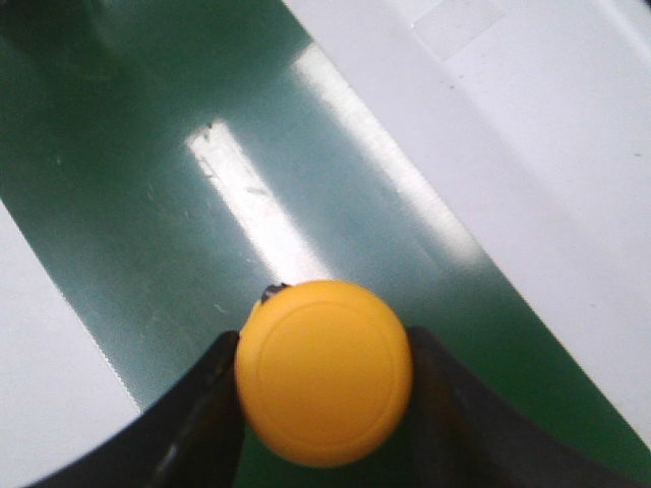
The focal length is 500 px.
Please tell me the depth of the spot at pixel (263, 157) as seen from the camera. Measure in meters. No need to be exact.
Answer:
I'd say 0.21 m.
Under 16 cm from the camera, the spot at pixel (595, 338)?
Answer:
No.
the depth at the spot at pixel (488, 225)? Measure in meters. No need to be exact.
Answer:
Its depth is about 0.28 m.
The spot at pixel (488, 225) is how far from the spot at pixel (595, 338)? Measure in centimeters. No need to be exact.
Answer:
It's about 8 cm.
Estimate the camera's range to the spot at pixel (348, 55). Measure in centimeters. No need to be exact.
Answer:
Around 30 cm.
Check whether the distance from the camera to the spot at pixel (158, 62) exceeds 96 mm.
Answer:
Yes.
